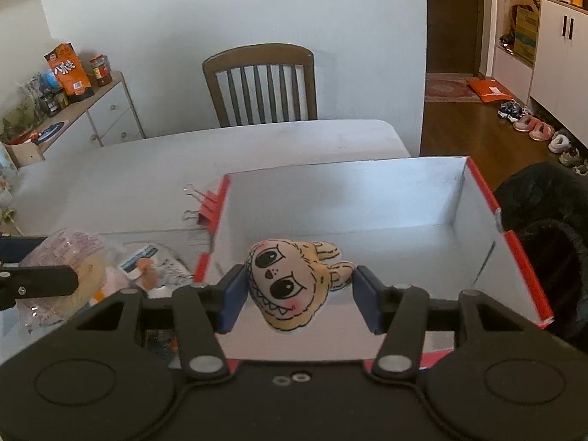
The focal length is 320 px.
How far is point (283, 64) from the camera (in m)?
1.122
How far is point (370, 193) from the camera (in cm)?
36.4
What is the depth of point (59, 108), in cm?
100.3
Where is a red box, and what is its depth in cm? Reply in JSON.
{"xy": [519, 255], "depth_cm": 21.9}
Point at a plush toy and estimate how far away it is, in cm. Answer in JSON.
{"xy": [296, 282], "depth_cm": 13.6}
